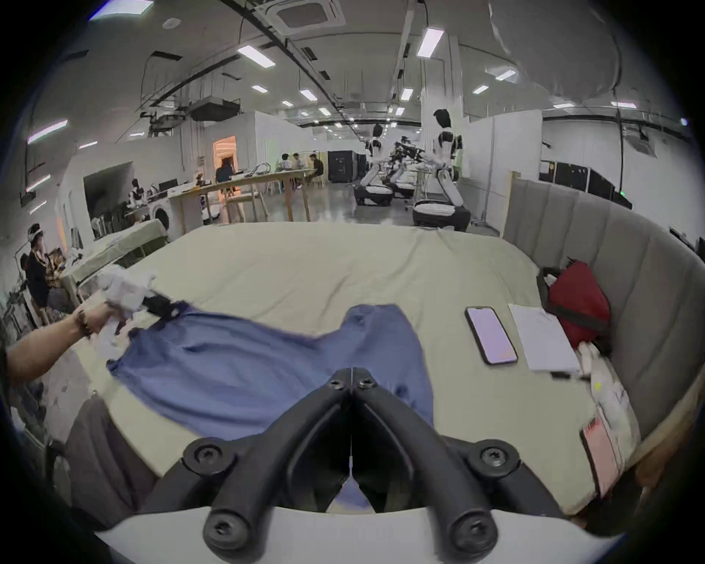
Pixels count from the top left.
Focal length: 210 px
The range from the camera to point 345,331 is 38.4 centimetres.
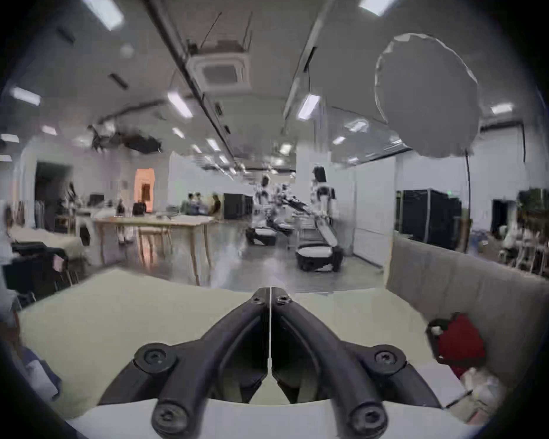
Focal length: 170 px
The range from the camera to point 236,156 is 586.1 centimetres.
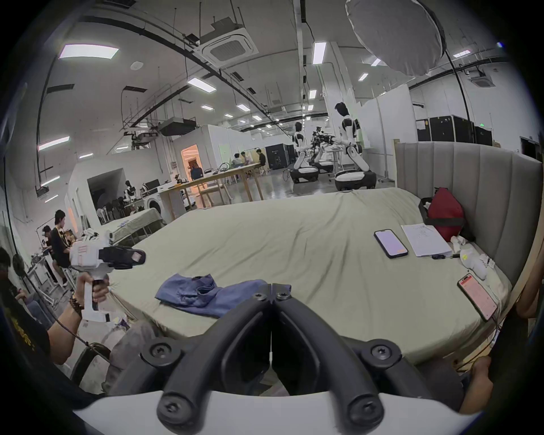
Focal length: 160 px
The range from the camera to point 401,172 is 88.1 centimetres.
